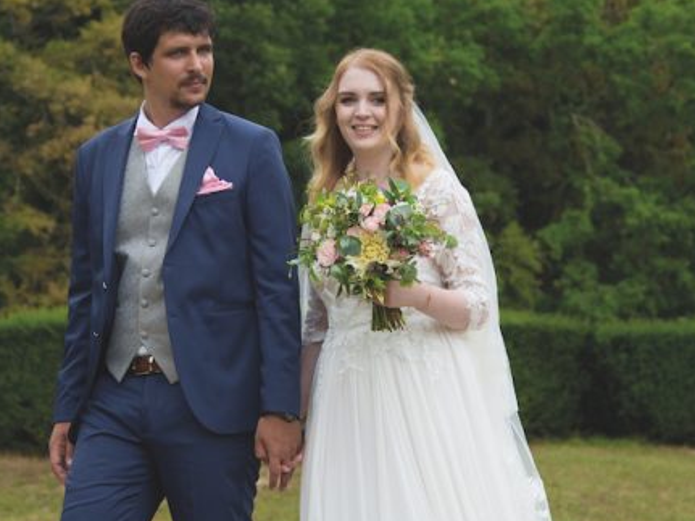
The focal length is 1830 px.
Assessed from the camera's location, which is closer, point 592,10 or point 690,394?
point 690,394

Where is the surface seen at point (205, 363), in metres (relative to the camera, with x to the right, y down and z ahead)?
(-0.45, 0.33, 5.75)

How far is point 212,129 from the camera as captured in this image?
19.7 feet

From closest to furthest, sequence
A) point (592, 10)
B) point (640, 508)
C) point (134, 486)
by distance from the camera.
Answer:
point (134, 486), point (640, 508), point (592, 10)

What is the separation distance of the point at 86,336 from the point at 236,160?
0.76 m

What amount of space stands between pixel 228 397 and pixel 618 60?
3072 centimetres

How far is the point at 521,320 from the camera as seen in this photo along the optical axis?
90.3 ft

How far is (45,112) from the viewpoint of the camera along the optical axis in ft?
99.6

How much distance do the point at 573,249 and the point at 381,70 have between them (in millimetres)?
29472

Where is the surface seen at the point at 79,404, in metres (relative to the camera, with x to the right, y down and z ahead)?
(-0.87, 0.46, 5.91)

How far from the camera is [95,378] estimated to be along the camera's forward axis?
5.90 meters

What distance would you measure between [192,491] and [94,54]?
2543cm

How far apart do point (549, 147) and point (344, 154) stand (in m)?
30.6

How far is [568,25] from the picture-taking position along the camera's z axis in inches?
1395

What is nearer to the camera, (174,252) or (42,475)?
(174,252)

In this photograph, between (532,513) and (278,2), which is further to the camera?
(278,2)

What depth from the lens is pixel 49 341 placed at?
24.5 metres

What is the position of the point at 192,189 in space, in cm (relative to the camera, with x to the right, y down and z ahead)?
(-50, -23, 585)

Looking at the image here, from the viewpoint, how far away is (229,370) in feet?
19.0

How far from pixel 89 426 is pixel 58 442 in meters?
0.28

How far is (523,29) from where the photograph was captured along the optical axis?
3610 centimetres

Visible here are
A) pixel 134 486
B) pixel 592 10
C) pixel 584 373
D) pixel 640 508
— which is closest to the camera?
pixel 134 486

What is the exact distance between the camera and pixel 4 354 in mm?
24580
